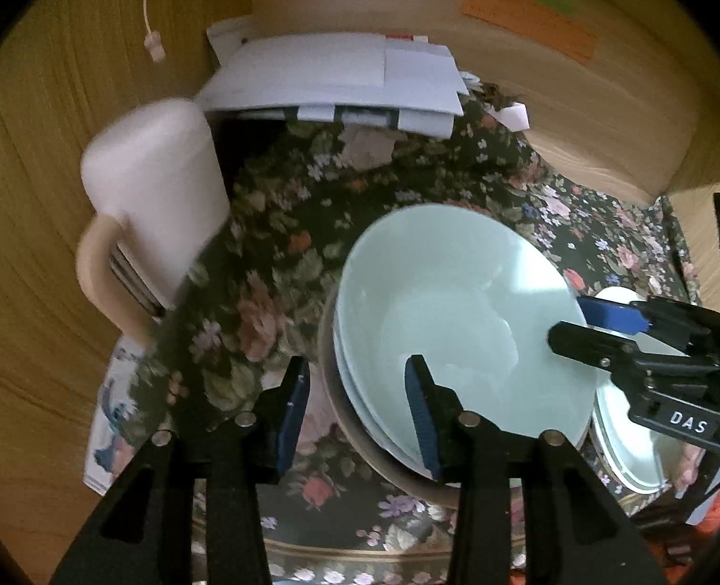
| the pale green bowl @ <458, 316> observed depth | 160 mm. |
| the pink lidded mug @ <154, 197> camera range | 110 mm. |
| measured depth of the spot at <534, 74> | 257 mm. |
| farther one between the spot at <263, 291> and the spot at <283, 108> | The spot at <263, 291>. |
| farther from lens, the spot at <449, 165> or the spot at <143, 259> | The spot at <449, 165>. |
